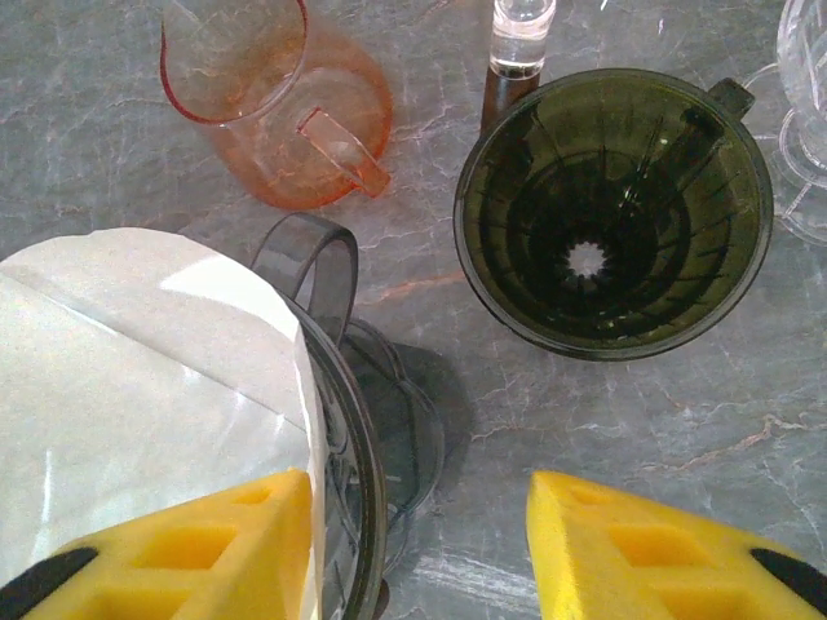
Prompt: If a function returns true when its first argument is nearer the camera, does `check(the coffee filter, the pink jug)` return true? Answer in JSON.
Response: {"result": "yes"}

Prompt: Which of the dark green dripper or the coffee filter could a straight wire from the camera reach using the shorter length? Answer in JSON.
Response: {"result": "the coffee filter"}

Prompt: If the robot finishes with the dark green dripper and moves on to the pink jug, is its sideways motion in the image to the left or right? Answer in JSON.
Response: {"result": "left"}

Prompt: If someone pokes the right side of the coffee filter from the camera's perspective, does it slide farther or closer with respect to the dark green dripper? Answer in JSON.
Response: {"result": "farther"}

